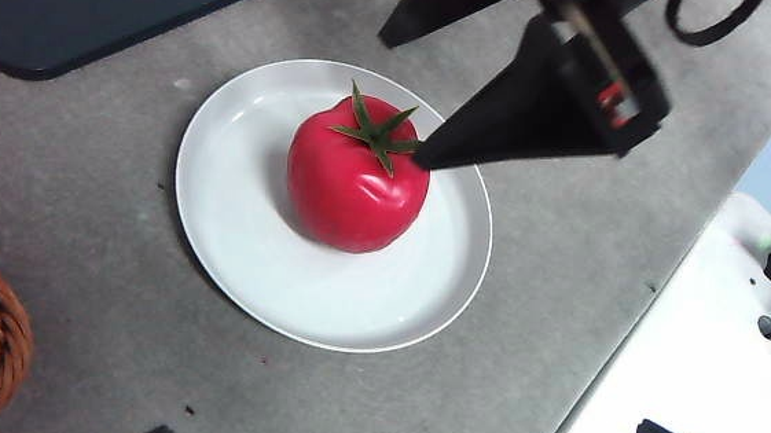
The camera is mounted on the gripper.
**Question:** The tomato: how wide (cm)?
**Answer:** 7.5cm

**Question:** Give me the depth of the plate. Measure in cm.
**Answer:** 34.2cm

**Question:** If I drew a straight line from the tomato at (349,186) to the plate at (275,275), how long would it be (cm)?
**Answer:** 6.9cm

